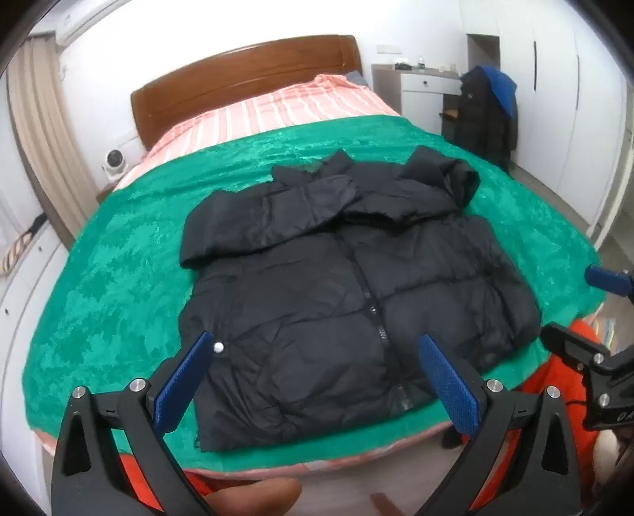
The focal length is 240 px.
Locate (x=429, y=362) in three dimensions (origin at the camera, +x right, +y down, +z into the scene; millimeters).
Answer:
(51, 45, 94)

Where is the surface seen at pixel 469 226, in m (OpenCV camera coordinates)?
(0.242, -0.056, 0.324)

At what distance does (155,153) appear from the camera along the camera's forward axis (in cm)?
135.2

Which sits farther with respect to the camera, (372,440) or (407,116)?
(407,116)

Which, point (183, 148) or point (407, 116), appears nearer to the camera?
point (183, 148)

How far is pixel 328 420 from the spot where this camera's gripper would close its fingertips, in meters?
0.134

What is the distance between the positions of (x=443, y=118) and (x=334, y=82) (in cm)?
93.9

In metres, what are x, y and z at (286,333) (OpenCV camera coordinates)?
(-0.029, 0.074, 0.248)

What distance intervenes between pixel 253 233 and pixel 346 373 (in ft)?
0.884

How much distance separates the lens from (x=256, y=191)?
1.771 feet

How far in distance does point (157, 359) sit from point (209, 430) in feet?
0.545

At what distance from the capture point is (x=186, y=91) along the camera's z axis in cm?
131.2

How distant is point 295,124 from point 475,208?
1027mm

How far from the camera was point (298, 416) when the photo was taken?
0.200 meters

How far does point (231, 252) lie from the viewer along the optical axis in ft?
1.222

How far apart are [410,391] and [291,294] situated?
0.173 metres

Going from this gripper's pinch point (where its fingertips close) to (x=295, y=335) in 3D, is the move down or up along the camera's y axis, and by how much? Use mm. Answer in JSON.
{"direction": "down", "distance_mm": 41}

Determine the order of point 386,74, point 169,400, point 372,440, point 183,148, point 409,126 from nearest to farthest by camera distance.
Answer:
point 169,400, point 372,440, point 409,126, point 183,148, point 386,74

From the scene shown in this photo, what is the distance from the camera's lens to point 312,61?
138.2 centimetres

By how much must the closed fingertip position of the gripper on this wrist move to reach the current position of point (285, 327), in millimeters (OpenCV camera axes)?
(-31, 35, 122)

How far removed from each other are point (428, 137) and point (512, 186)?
38.7 centimetres

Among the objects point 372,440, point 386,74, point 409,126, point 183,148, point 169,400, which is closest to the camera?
point 169,400

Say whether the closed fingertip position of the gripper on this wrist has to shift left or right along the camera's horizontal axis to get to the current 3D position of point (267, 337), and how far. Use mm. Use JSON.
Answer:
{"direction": "left", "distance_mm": 50}

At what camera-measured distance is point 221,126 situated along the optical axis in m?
1.243

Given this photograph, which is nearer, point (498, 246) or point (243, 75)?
point (498, 246)

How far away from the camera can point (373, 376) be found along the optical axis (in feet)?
0.710

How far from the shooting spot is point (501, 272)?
0.253 meters
